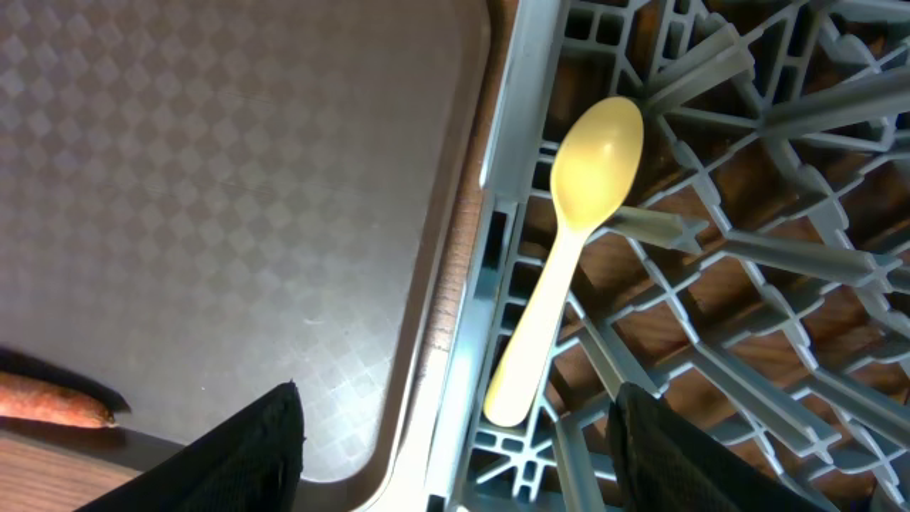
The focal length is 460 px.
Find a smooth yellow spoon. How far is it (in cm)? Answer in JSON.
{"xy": [595, 165], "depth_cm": 18.0}
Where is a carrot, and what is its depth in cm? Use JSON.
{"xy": [36, 400], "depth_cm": 25.3}
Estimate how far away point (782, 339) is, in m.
0.217
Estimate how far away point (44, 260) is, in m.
0.258
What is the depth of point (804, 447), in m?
0.134
